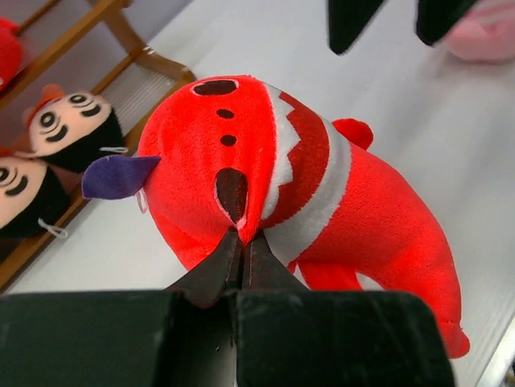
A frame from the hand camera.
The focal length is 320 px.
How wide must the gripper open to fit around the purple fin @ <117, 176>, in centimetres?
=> Approx. 2.5 centimetres.
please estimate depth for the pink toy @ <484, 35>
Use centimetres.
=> Approx. 33.9 centimetres.
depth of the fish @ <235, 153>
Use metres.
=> Approx. 0.130 metres.
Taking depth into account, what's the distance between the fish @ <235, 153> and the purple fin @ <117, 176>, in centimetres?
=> Approx. 5.1 centimetres.
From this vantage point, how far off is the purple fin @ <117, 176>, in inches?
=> Approx. 5.2 inches.
